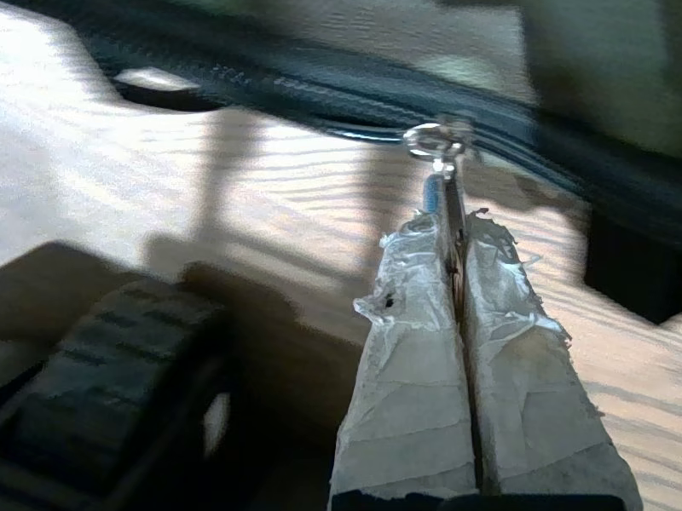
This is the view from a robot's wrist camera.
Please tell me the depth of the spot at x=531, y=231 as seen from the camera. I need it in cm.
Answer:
28.4 cm
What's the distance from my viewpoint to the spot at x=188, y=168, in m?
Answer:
0.339 m
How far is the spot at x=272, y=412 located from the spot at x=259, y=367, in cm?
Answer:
4.6 cm
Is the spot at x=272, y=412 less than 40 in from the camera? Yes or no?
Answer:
Yes
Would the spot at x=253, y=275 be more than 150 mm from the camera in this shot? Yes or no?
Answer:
Yes
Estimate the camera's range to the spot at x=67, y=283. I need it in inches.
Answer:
17.0 in
